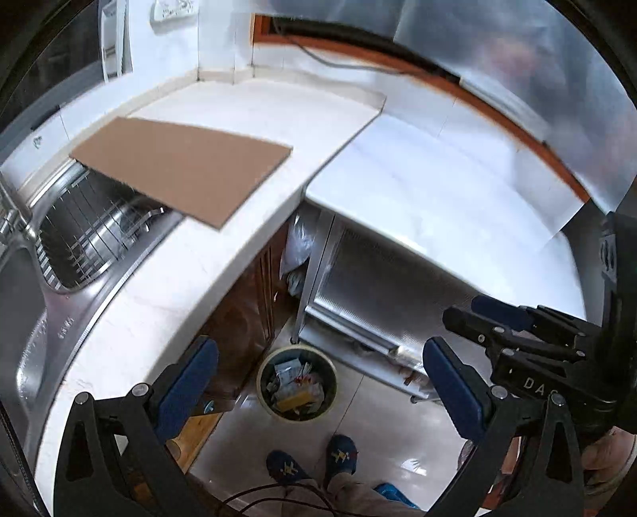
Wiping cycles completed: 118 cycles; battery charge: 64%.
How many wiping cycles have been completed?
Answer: A total of 118 wiping cycles have been completed.
In terms of distance to the camera, which is greater: the spot at (215,390) or the floor at (378,430)?
Answer: floor at (378,430)
Depth-wise, which is further back, the point at (297,247) or the bin at (297,382)?
Answer: bin
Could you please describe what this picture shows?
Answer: The picture shows a kitchen viewed from above, with a metal sink, pale countertops, a brown flat board, a bin of rubbish on a tiled floor, a person's feet in dark shoes and black gripper arms with blue pads in the foreground.
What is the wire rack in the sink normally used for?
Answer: It is normally used for holding washed dishes or produce while they drain.
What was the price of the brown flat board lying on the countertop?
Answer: The price of the board cannot be determined from the photo.
